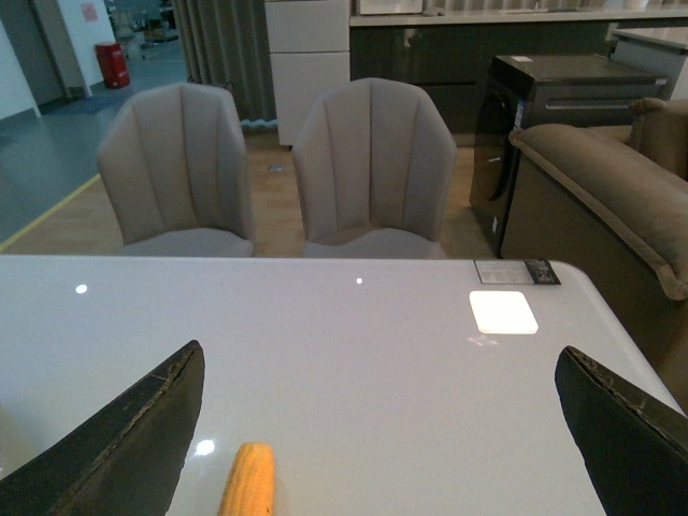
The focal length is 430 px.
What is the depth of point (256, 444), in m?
0.42
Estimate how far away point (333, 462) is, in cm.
44.9
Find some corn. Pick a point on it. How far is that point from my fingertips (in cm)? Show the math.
Where the fingertips would meet: pixel (377, 359), depth ≈ 10.0 cm
Corn: pixel (249, 489), depth ≈ 36.5 cm
Forward = object depth - fingertip depth = 36.5 - 10.0 = 26.5 cm
Right of the fingertips ≈ -8.9 cm
Down from the fingertips ≈ 17.2 cm
Straight-line distance = sqrt(forward^2 + right^2 + down^2) = sqrt(26.5^2 + (-8.9)^2 + 17.2^2) = 32.8 cm
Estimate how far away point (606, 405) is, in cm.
8.3
